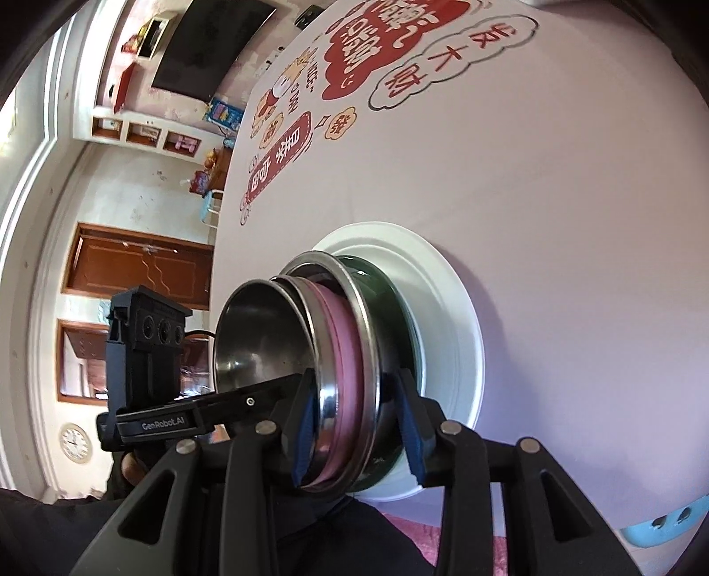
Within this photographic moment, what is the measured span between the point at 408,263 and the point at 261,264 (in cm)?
26.6

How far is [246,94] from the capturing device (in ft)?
5.541

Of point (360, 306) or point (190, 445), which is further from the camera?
point (360, 306)

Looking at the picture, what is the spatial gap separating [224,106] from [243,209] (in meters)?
2.223

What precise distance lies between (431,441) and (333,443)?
0.050m

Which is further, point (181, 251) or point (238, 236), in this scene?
point (181, 251)

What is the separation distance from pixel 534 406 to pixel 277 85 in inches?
31.44

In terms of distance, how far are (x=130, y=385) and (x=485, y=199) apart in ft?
0.857

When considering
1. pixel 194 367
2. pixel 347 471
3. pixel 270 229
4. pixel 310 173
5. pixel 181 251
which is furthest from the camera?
pixel 194 367

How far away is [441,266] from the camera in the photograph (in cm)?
15.3

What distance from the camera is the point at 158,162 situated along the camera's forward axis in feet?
8.689

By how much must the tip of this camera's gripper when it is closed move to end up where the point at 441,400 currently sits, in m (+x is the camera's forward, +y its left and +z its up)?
(0.012, -0.047, -0.018)

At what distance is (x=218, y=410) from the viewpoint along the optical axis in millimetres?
127

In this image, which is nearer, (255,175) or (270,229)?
(270,229)

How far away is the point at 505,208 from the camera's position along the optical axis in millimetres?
142

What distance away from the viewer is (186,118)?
172.2 cm

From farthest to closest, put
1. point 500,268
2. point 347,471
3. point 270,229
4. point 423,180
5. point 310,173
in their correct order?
point 270,229
point 310,173
point 423,180
point 500,268
point 347,471

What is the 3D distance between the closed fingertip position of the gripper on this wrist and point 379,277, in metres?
0.059

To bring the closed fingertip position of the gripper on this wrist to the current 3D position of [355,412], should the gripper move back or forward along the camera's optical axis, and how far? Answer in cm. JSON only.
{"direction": "back", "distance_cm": 2.2}

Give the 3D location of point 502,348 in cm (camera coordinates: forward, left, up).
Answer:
(13.8, -8.4, -2.5)

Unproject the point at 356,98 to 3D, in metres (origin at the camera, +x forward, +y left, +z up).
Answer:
(0.263, -0.001, 0.255)

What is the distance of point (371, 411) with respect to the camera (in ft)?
0.350

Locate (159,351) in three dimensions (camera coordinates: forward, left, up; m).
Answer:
(0.163, 0.149, -0.035)

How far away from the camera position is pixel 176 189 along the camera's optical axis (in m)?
2.892

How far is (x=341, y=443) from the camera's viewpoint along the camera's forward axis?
106 mm

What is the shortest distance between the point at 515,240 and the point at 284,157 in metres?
0.371

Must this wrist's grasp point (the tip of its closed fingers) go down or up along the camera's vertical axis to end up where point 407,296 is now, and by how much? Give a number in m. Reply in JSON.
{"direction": "up", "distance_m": 0.042}
